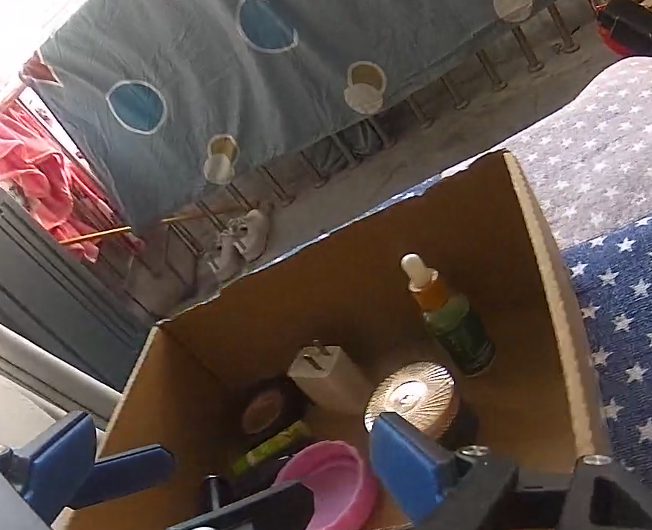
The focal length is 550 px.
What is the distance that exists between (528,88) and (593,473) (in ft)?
5.911

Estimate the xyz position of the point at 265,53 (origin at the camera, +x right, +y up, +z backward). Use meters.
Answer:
(-0.181, 0.695, -1.730)

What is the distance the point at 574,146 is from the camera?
0.478 metres

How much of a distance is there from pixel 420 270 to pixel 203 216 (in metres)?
1.968

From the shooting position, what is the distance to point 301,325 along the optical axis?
1.370ft

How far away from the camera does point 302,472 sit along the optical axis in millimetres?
358

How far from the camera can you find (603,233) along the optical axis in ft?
1.247

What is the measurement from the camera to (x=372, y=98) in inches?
71.08

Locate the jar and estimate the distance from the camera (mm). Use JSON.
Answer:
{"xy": [414, 398], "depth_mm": 310}

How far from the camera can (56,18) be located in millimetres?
1795

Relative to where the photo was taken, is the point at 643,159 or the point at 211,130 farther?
the point at 211,130

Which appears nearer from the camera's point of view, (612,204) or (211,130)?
(612,204)

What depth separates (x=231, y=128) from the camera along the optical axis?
1.907 metres

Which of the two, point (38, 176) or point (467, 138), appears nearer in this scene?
point (467, 138)

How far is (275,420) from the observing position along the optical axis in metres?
0.417

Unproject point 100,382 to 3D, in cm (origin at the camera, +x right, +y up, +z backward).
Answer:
(-62.4, -33.0, -143.9)

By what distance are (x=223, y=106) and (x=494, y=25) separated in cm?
96.0

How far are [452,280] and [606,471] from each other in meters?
0.291

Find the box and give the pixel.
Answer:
(548, 283)
